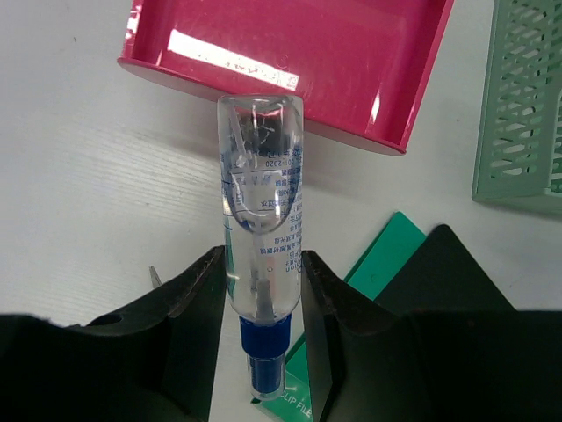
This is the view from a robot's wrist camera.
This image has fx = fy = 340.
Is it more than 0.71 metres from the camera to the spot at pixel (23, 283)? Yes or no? no
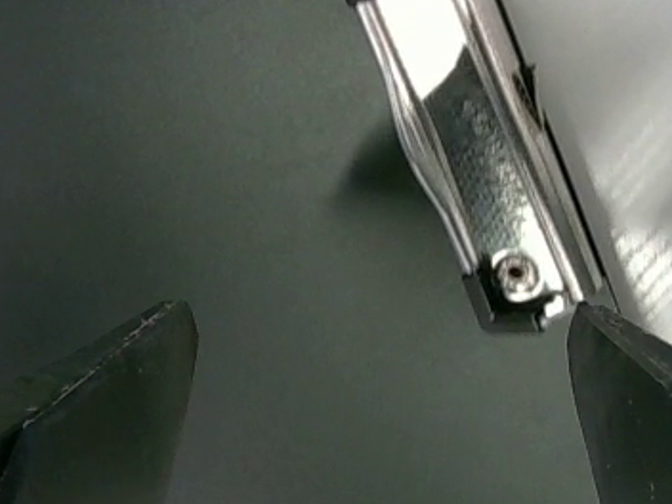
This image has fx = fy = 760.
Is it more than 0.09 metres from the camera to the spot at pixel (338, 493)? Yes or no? yes
